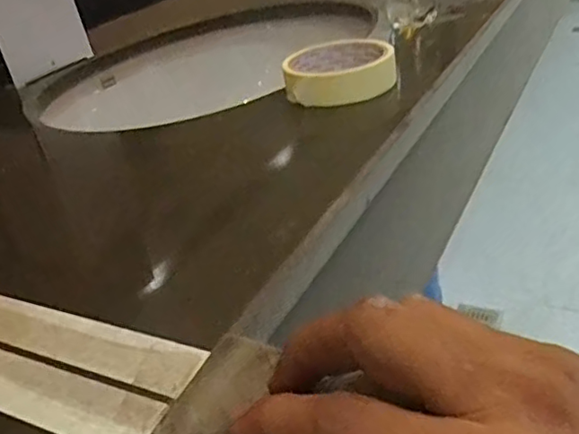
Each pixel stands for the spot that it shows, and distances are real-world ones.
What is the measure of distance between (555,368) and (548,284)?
4.398 ft

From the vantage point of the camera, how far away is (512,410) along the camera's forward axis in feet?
0.50

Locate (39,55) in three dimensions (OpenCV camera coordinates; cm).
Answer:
(-27.5, -17.8, 66.6)

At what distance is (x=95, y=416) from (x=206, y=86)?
62.1 centimetres

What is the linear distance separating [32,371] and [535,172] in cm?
173.6

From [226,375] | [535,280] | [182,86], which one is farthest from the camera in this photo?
[535,280]

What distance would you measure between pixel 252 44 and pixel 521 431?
71.4cm

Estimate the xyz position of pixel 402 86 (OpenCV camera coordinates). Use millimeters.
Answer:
(122, -141, 632)

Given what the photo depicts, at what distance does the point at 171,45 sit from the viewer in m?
0.80

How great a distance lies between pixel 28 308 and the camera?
284 mm

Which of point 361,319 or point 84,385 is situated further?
point 84,385

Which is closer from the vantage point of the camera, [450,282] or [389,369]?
[389,369]

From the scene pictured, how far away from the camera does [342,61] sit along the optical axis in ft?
1.69

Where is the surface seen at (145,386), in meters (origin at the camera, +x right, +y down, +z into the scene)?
(-0.054, 0.064, 0.226)

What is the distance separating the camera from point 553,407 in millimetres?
154

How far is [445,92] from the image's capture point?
1.514ft

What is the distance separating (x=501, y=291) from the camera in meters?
1.42

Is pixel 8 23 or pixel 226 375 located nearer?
pixel 226 375

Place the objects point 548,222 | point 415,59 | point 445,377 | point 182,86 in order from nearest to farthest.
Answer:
1. point 445,377
2. point 415,59
3. point 182,86
4. point 548,222

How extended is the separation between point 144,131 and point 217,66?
1.038ft

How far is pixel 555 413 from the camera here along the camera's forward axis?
15.3cm

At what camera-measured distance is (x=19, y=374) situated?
246mm

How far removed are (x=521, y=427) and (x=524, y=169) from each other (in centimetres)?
174.8
